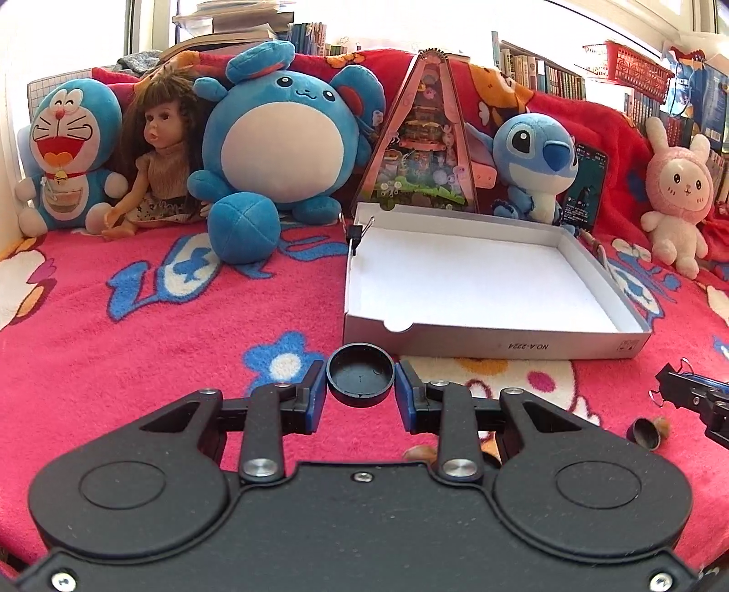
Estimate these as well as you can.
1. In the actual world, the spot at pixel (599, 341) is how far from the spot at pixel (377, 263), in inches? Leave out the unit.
9.4
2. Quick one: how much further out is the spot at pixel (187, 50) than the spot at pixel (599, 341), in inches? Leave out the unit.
5.4
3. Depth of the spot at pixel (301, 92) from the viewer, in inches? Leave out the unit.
14.2
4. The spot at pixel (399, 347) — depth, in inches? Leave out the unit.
10.0
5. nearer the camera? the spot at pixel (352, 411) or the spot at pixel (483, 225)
spot at pixel (352, 411)
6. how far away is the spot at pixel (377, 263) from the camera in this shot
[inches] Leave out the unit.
14.3
